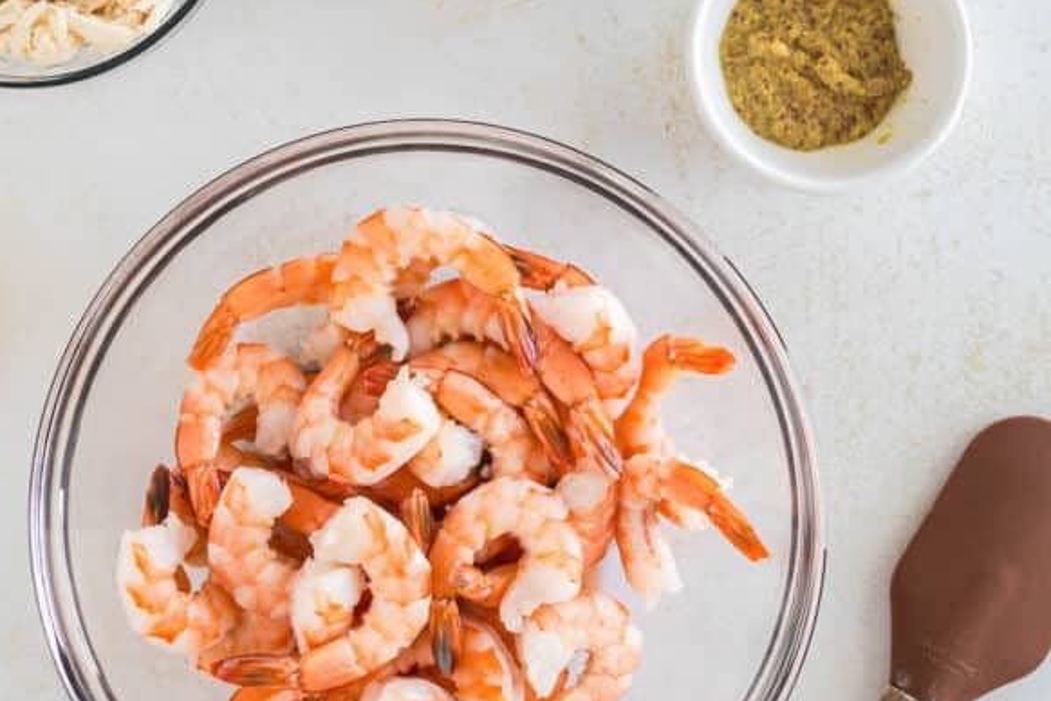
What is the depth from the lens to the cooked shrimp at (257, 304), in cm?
67.0
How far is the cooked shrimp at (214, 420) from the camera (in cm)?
66.6
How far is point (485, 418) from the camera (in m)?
0.66
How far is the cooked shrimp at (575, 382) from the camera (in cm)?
66.2
